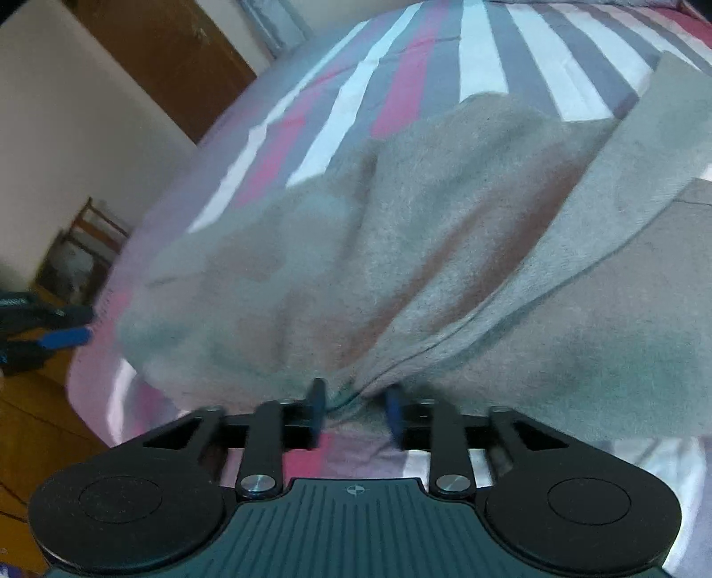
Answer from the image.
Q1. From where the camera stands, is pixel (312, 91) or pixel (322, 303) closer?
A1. Pixel (322, 303)

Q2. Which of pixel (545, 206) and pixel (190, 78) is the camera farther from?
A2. Pixel (190, 78)

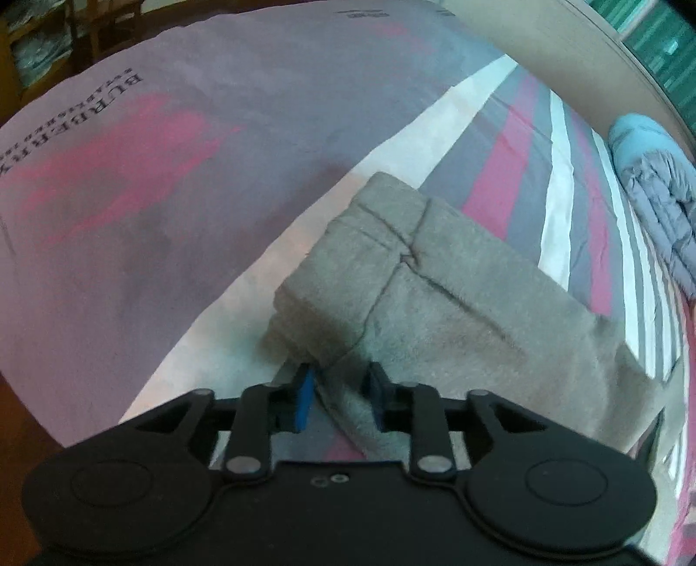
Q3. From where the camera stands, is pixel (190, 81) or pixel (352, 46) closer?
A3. Pixel (190, 81)

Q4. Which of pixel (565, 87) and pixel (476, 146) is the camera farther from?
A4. Pixel (565, 87)

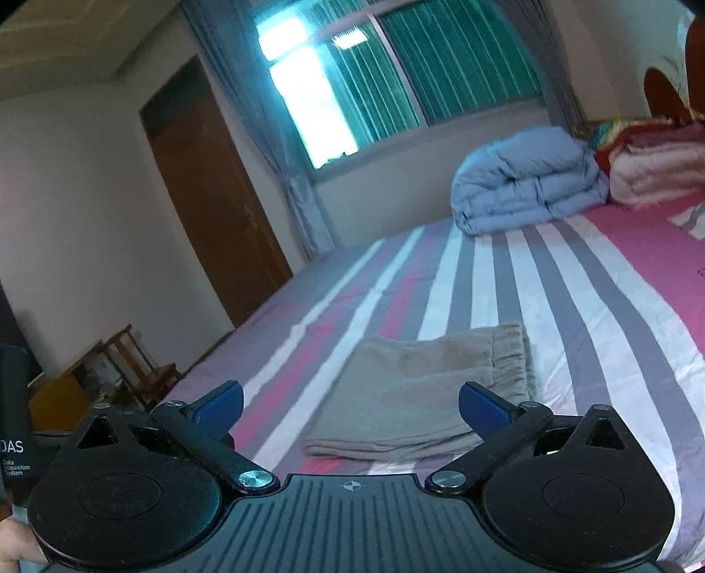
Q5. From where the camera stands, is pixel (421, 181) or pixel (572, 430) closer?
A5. Pixel (572, 430)

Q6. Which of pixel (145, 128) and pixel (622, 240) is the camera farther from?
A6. Pixel (145, 128)

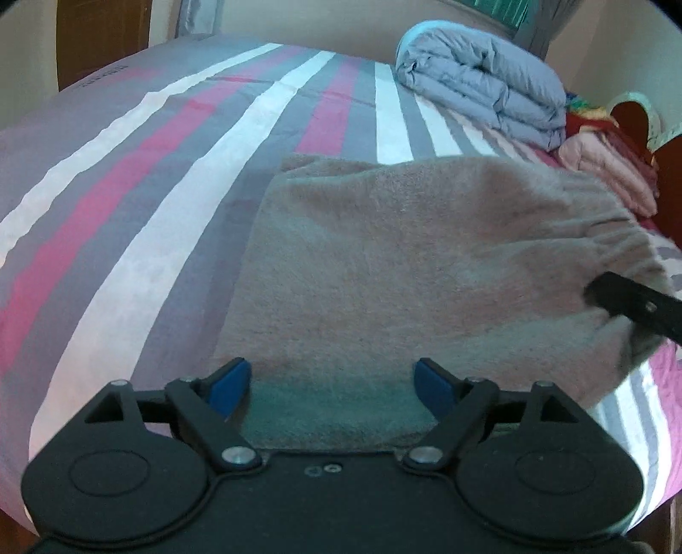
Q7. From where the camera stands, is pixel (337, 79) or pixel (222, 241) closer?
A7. Pixel (222, 241)

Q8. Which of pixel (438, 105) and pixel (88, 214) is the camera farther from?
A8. Pixel (438, 105)

